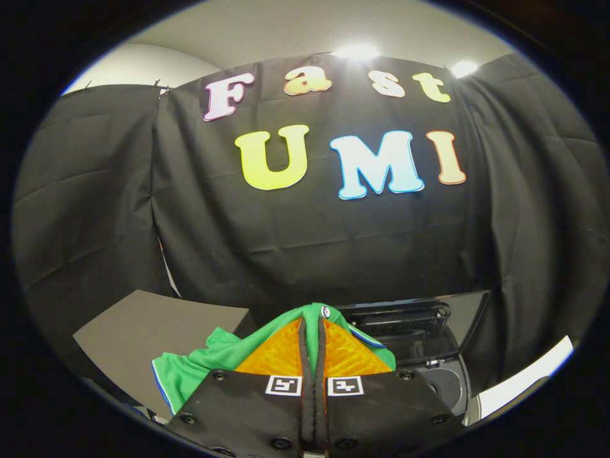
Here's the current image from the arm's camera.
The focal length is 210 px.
**Guess how far the black cloth wall seen at (311,242) is from the lens.**
about 88.7 cm

**Could you check if the point at (385,238) is closer to the camera than 40 cm? Yes or no?**
no

**Estimate depth: the point at (297,364).**
about 7.7 cm

